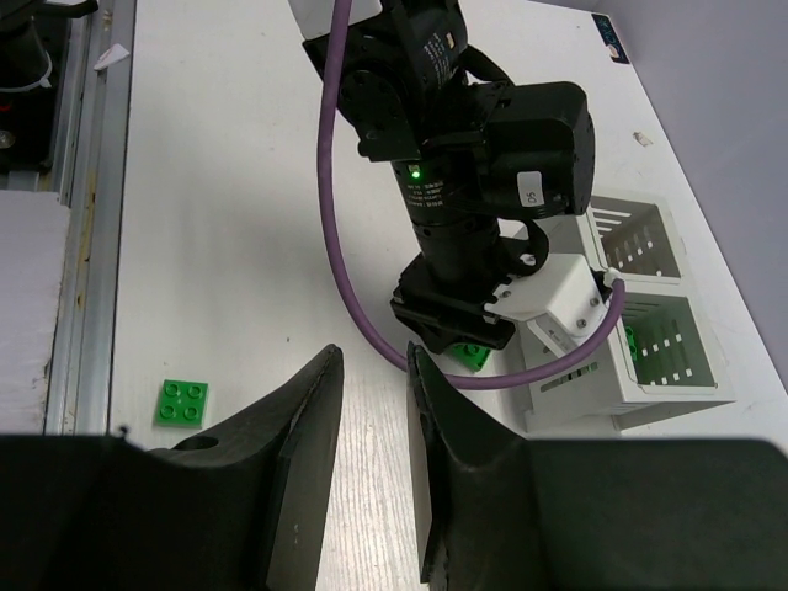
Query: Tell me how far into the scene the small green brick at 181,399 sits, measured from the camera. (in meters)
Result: That's 0.357 m.
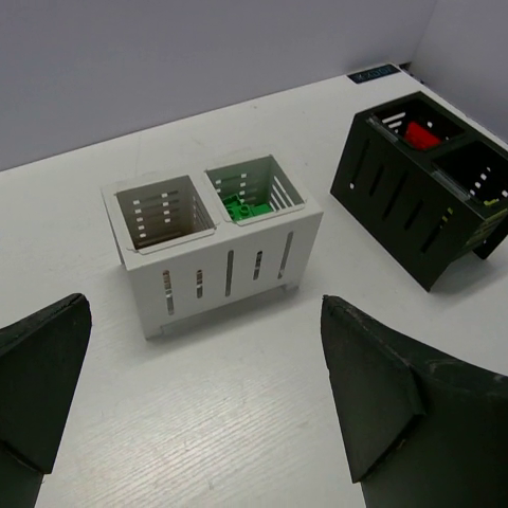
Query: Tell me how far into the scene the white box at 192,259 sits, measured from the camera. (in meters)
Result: That's 0.366 m.
